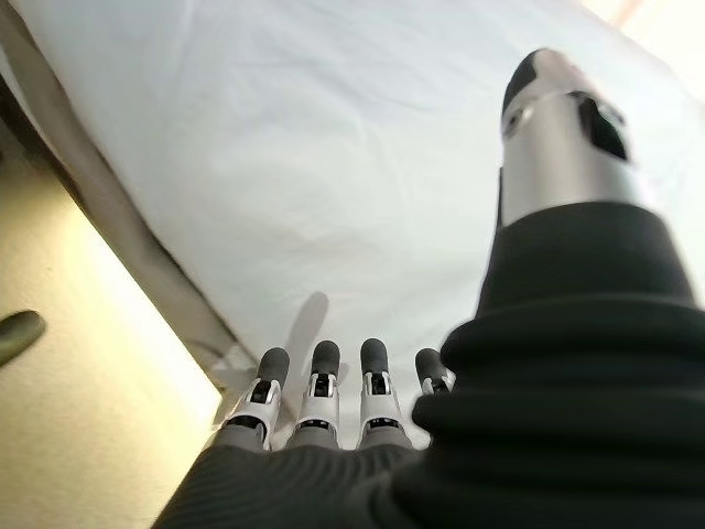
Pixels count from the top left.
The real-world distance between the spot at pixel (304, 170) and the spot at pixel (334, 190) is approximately 0.03 metres.
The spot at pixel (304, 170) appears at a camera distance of 0.28 metres.
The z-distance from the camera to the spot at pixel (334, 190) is 0.28 metres.
